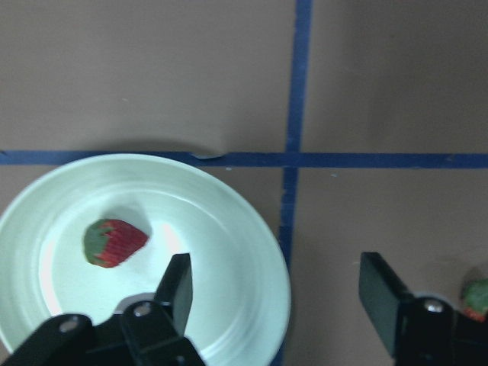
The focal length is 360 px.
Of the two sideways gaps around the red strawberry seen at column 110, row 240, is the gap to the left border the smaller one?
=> Yes
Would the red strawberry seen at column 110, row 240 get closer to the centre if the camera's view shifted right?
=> No
